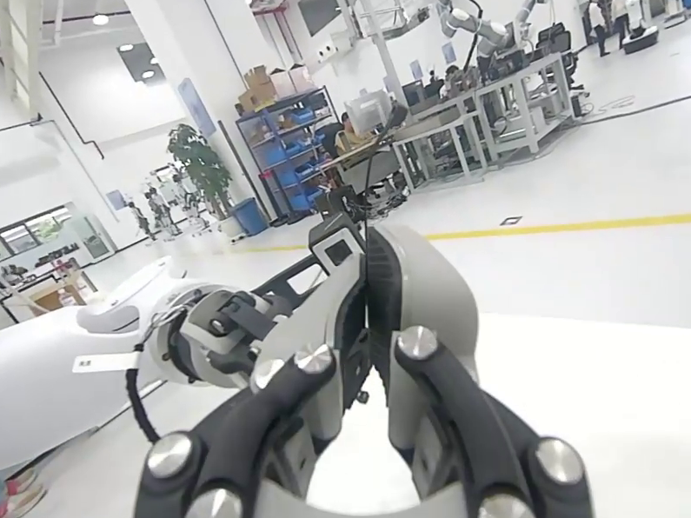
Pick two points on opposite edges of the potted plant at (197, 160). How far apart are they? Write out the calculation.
Physical size ≈ 135.6 cm
Endpoints: (174, 127), (232, 208)
Size in the image = √((232 - 174)² + (208 - 127)²) = 100 px
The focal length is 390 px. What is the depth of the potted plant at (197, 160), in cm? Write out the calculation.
Depth = focal length · physical size / size in the image = 390 · 135.6 / 100 = 528.8 cm
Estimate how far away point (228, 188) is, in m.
5.354
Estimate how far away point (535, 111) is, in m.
3.840
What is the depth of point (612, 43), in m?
5.520
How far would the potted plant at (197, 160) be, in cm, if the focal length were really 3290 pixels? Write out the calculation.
Depth = focal length · physical size / size in the image = 3290 · 135.6 / 100 = 4461.2 cm
